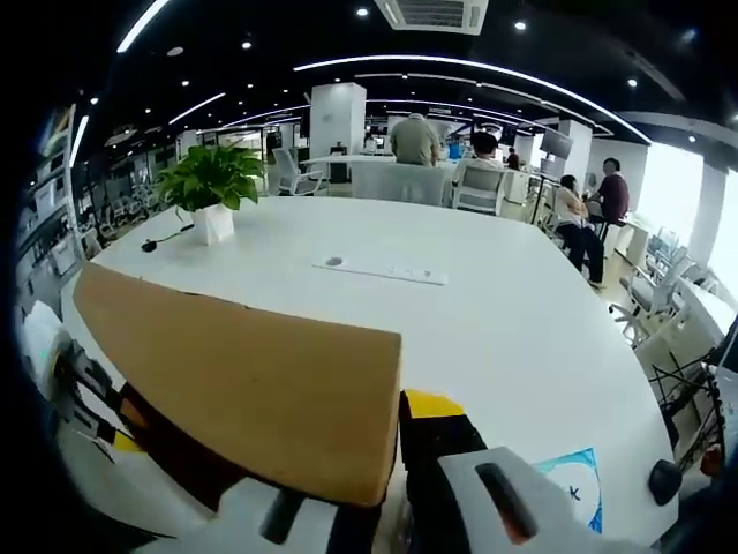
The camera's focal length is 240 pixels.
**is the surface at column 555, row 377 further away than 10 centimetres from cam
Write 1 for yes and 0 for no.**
1

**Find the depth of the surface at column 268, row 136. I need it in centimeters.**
487.5 centimetres

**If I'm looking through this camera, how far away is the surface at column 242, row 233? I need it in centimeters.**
69.9 centimetres

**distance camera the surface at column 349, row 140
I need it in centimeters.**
449.2 centimetres

